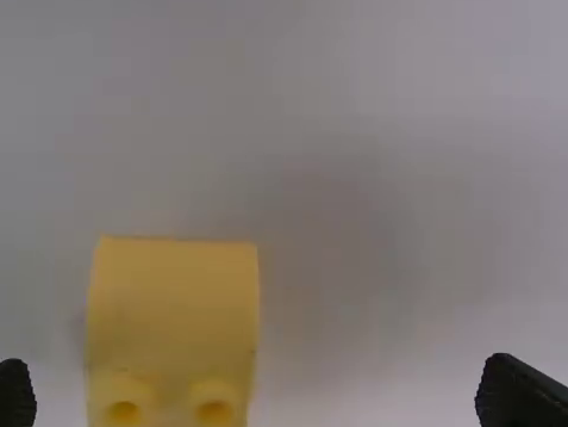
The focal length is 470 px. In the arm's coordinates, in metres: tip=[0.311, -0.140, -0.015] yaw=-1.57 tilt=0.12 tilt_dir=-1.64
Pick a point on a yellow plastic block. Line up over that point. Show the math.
Yellow plastic block: pixel (172, 305)
Spot straight below the gripper: (257, 383)
Error right in the image ≈ -0.016 m
Error up in the image ≈ 0.022 m
Image right, in the arm's axes = (cos(yaw), sin(yaw)) = (cos(-1.57), sin(-1.57)) = (0.001, -1.000)
Image up, in the arm's axes = (-sin(yaw), cos(yaw)) = (1.000, 0.001)
Move = error right × image right + error up × image up = -0.016 × (0.001, -1.000) + 0.022 × (1.000, 0.001) = (0.022, 0.016) m
Target = tip + move = (0.311, -0.140) + (0.022, 0.016) = (0.333, -0.124) m
Length of the move = √(0.022² + 0.016²) = 0.027 m
Lined up before moving (within 0.02 m)? 0.027 ≥ 0.02, so no
